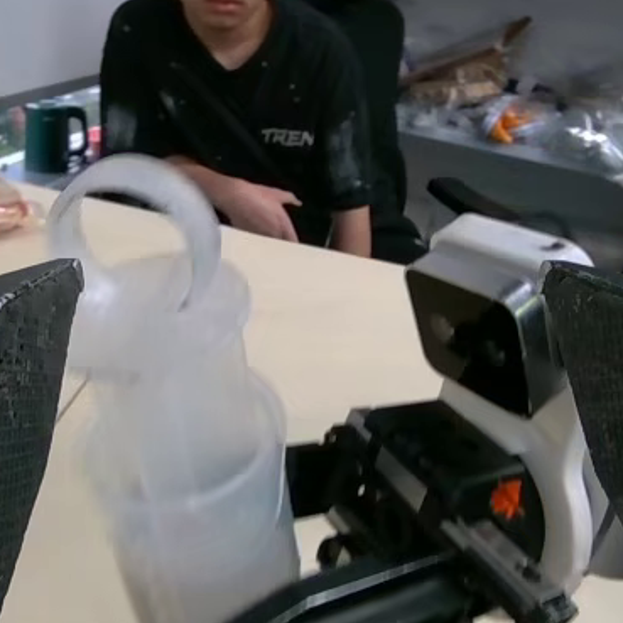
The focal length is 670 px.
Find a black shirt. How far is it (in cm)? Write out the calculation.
Pixel: (279, 122)
Endpoints: (109, 34), (367, 150)
Span in pixels = √((367 - 109)² + (150 - 34)²) = 283 px
Actual span ≈ 42.8 cm
Depth = focal length · actual span / span in pixels = 670 · 42.8 / 283 = 101.3 cm
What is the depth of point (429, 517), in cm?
16.9
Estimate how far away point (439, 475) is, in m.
0.17
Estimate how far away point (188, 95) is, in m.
0.98
